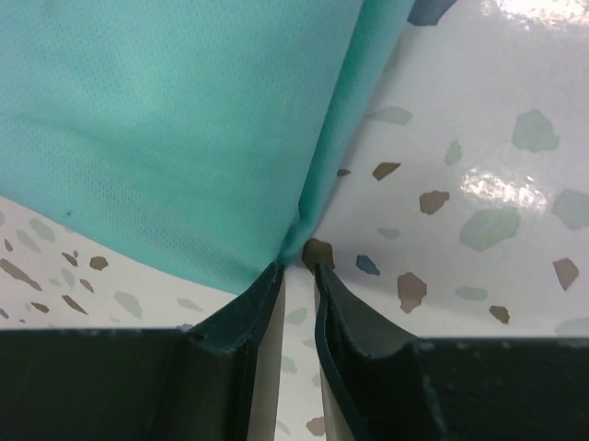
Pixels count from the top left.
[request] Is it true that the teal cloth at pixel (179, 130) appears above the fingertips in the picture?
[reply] yes
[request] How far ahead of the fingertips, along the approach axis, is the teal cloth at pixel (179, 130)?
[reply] about 29mm
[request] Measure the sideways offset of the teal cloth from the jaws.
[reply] 44mm to the left
